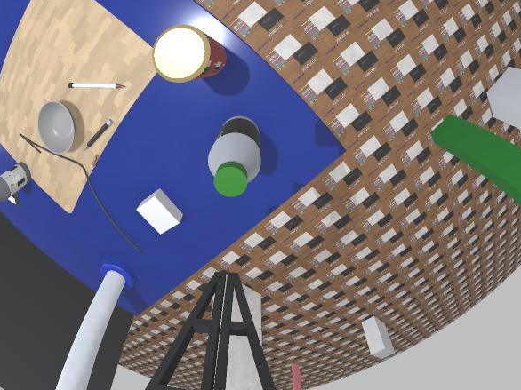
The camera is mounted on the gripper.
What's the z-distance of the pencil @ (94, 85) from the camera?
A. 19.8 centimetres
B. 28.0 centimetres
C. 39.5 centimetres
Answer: B
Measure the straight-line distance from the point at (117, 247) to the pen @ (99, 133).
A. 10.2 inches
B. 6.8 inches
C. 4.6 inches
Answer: A
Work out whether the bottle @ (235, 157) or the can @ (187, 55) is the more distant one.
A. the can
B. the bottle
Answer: B
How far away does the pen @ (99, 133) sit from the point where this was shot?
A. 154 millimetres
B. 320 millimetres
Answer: B
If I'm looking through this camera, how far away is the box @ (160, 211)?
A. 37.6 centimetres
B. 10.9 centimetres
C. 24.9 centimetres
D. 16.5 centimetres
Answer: A
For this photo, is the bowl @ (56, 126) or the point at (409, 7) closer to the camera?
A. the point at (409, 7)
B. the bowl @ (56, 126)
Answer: B
